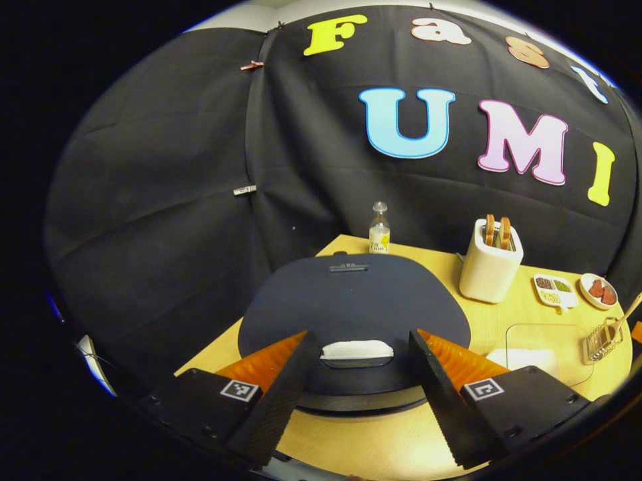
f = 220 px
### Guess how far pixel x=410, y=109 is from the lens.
The camera is 54.0 cm from pixel x=410, y=109.

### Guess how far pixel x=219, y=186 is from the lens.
The camera is 76.7 cm from pixel x=219, y=186.

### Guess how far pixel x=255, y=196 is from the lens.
The camera is 91.2 cm from pixel x=255, y=196.

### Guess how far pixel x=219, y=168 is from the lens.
The camera is 75.1 cm from pixel x=219, y=168.

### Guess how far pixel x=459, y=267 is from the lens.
The camera is 54.4 cm from pixel x=459, y=267.

